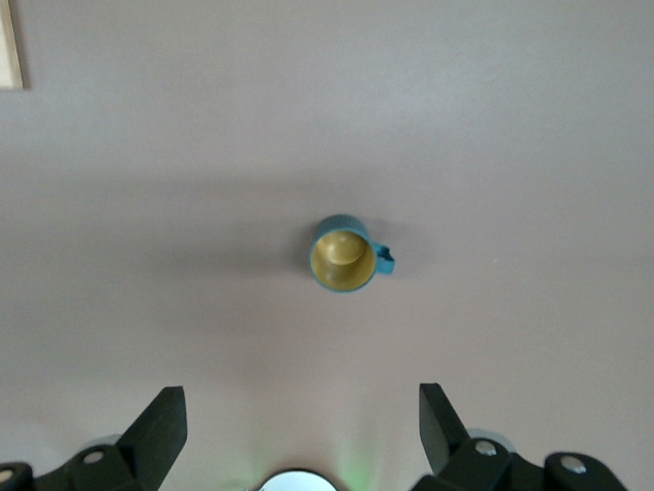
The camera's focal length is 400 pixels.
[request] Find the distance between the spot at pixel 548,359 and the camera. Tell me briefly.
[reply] It's roughly 60.8 centimeters from the lens.
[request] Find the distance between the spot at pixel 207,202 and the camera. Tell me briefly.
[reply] It's roughly 55.8 centimeters from the lens.
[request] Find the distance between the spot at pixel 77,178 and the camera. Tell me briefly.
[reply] It's roughly 55.4 centimeters from the lens.
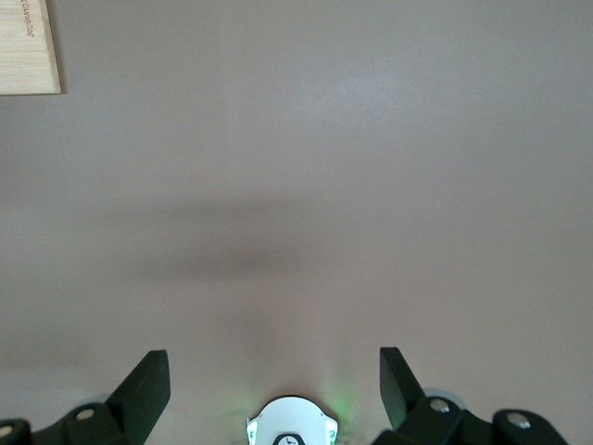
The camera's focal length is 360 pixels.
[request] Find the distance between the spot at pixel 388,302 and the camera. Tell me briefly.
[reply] It's roughly 68.6 centimeters from the lens.
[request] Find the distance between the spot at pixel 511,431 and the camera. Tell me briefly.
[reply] It's roughly 9.1 centimeters from the lens.
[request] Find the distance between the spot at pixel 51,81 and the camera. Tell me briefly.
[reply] It's roughly 59.2 centimeters from the lens.
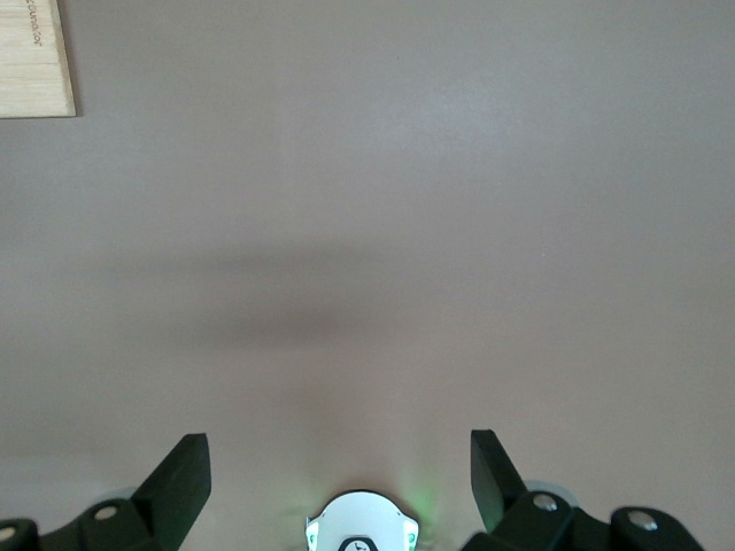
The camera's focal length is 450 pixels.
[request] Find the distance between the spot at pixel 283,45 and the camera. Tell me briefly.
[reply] It's roughly 58.2 centimeters from the lens.
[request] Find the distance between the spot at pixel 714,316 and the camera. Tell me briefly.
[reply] It's roughly 65.5 centimeters from the lens.
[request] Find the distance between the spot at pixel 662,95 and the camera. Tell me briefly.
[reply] It's roughly 58.7 centimeters from the lens.
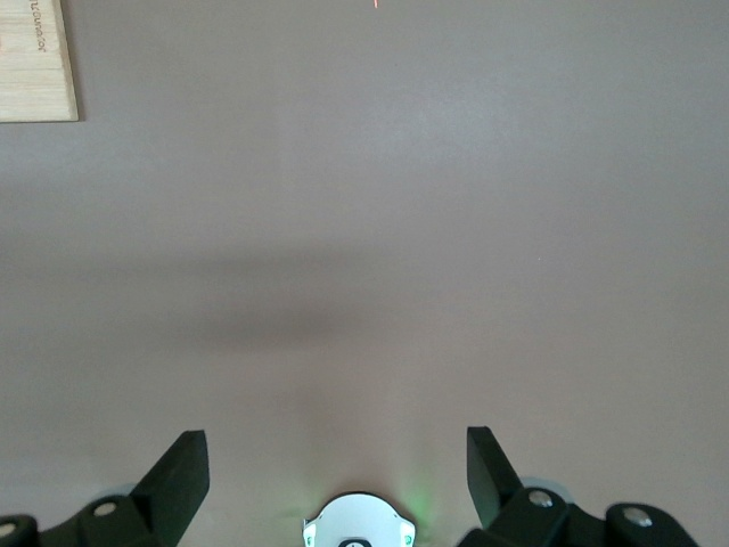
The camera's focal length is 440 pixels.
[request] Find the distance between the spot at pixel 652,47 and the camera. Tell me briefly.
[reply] It's roughly 57.6 centimeters from the lens.
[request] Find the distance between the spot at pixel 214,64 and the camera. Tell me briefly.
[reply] It's roughly 59.2 centimeters from the lens.
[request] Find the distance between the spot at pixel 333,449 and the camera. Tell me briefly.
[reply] It's roughly 71.9 centimeters from the lens.
